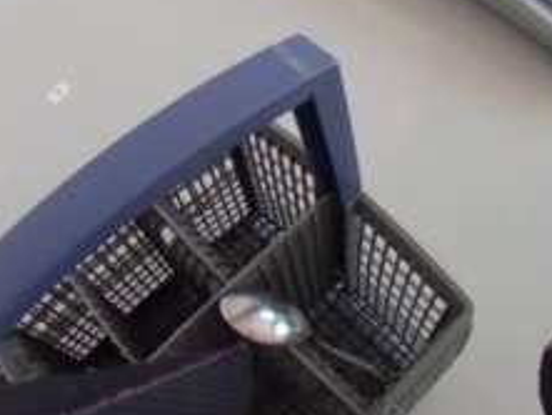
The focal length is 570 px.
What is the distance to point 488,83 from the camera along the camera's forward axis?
388 mm

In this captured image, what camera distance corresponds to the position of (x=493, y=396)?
291 mm

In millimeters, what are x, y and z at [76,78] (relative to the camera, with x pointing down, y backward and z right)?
(-103, -439, -167)

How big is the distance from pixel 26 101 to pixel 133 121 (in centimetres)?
11.1

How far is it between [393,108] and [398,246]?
0.19 m

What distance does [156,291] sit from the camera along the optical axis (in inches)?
12.83

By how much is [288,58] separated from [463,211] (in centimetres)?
23.4

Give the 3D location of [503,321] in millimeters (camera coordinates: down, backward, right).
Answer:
(68, -309, 132)

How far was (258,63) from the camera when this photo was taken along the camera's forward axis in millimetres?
143

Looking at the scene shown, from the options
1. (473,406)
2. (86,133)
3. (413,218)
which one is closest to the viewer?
(473,406)

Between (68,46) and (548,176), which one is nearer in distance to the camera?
(548,176)

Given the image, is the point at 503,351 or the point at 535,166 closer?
the point at 503,351

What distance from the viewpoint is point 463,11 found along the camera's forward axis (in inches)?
16.64

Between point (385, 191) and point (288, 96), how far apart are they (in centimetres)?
22.7

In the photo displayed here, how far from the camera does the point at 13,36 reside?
478 millimetres

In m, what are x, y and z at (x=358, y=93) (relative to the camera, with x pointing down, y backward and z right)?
(-0.081, -0.396, 0.057)

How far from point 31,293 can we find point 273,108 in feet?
0.24

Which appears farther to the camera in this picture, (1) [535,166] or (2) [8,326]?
(1) [535,166]

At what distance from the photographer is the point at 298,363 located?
217 mm

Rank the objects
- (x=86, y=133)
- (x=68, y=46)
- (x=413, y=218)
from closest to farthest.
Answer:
1. (x=413, y=218)
2. (x=86, y=133)
3. (x=68, y=46)

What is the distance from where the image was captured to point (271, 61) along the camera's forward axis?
0.472ft

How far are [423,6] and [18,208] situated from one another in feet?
1.15

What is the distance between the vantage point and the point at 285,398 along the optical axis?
298 mm
